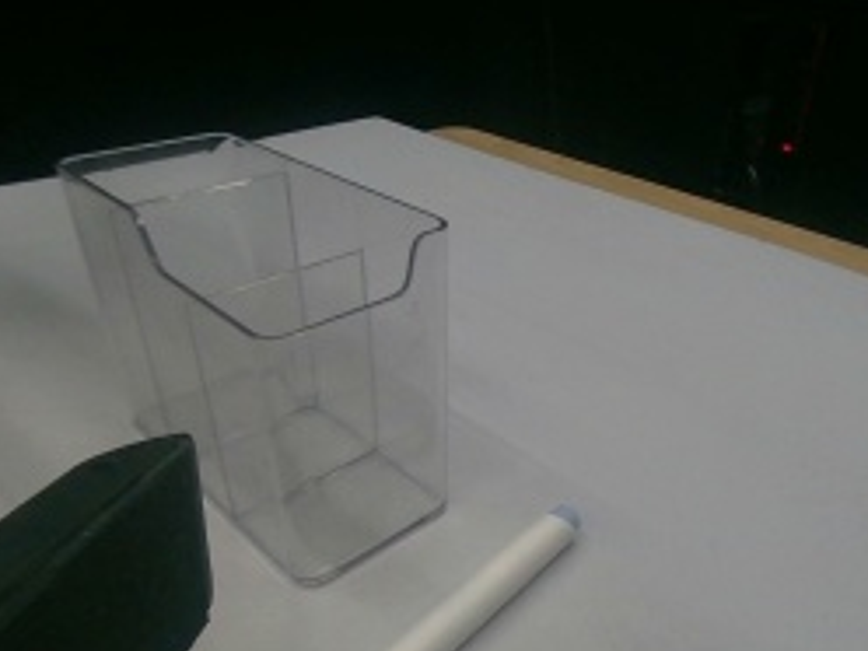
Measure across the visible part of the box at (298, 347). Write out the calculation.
Real size ~ 15.6 cm
Edge pixels: (232, 139), (365, 556)
Size in the image = sqrt((365 - 232)**2 + (556 - 139)**2) = 438 px
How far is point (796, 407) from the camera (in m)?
0.326
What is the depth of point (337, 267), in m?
0.238
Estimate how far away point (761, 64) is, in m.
1.907
